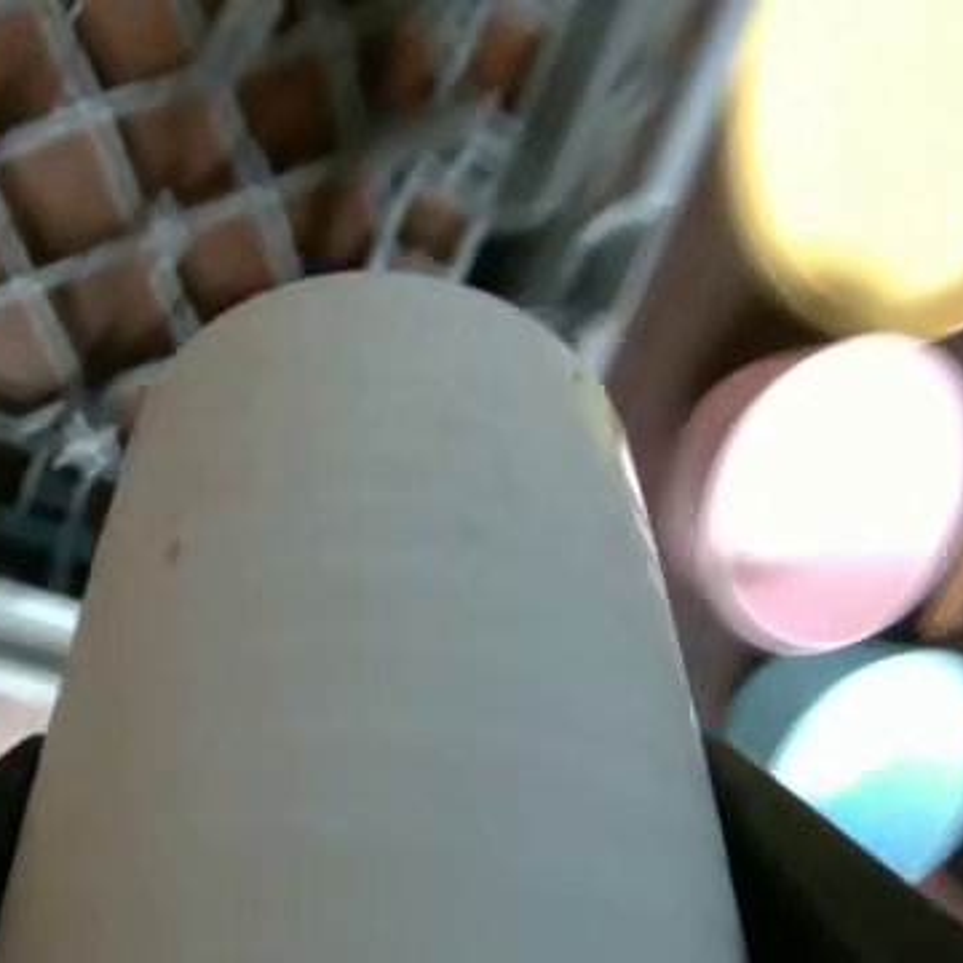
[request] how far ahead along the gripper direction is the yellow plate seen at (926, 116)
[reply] Roughly 309 millimeters ahead of the tips.
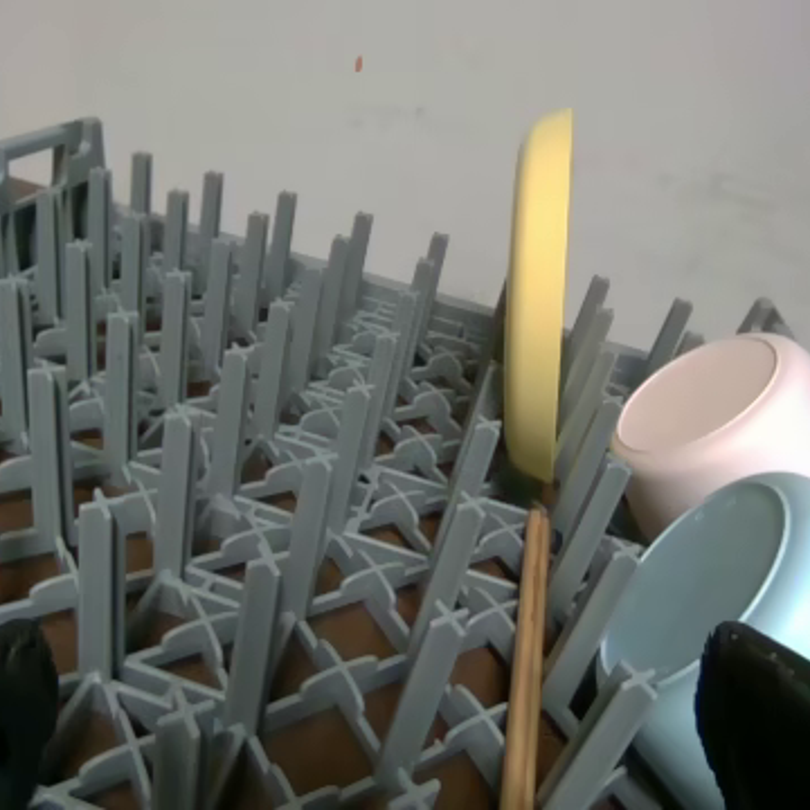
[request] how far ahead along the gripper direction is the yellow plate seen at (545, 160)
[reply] Roughly 233 millimeters ahead of the tips.
